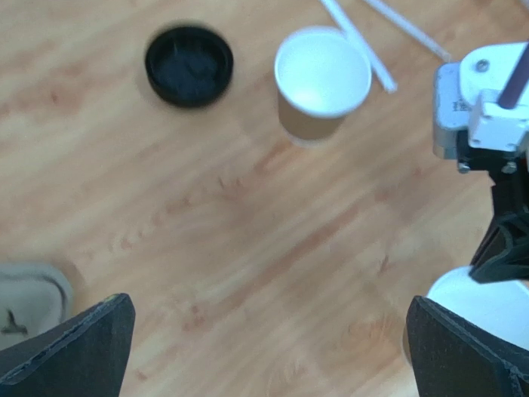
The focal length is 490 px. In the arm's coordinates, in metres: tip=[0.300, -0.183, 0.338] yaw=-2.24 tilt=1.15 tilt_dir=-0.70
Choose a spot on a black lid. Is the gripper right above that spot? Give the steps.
Black lid: pixel (190, 55)
Going straight down, the gripper lands at: (249, 362)
Error right in the image ~ -0.072 m
Error up in the image ~ 0.319 m
Image right, in the arm's axes = (cos(yaw), sin(yaw)) = (cos(-2.24), sin(-2.24)) = (-0.620, -0.784)
Image up, in the arm's axes = (-sin(yaw), cos(yaw)) = (0.784, -0.620)
Move = error right * image right + error up * image up = -0.072 * (-0.620, -0.784) + 0.319 * (0.784, -0.620) = (0.295, -0.141) m
New position = tip + move = (0.300, -0.183) + (0.295, -0.141) = (0.595, -0.324) m
Length of the move = sqrt(0.295**2 + (-0.141)**2) = 0.327 m
Lined up (within 0.02 m)? 0.327 >= 0.02, so no
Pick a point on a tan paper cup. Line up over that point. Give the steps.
Tan paper cup: pixel (324, 74)
Going straight down, the gripper lands at: (249, 362)
Error right in the image ~ 0.060 m
Error up in the image ~ 0.251 m
Image right, in the arm's axes = (cos(yaw), sin(yaw)) = (cos(-2.24), sin(-2.24)) = (-0.620, -0.784)
Image up, in the arm's axes = (-sin(yaw), cos(yaw)) = (0.784, -0.620)
Move = error right * image right + error up * image up = 0.060 * (-0.620, -0.784) + 0.251 * (0.784, -0.620) = (0.160, -0.203) m
New position = tip + move = (0.300, -0.183) + (0.160, -0.203) = (0.460, -0.386) m
Length of the move = sqrt(0.160**2 + (-0.203)**2) = 0.258 m
Lined up before moving (within 0.02 m)? 0.258 >= 0.02, so no
